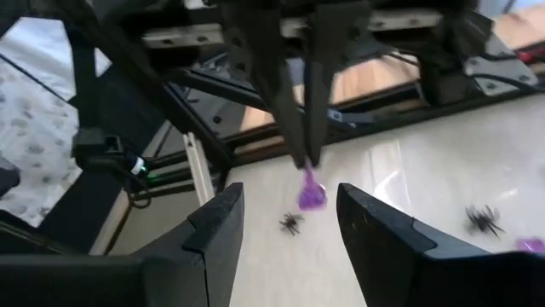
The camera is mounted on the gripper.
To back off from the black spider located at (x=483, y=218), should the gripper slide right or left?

left

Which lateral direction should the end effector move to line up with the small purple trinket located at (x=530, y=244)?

right

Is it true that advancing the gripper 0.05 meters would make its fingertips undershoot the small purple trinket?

yes

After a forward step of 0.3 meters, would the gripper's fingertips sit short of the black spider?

no

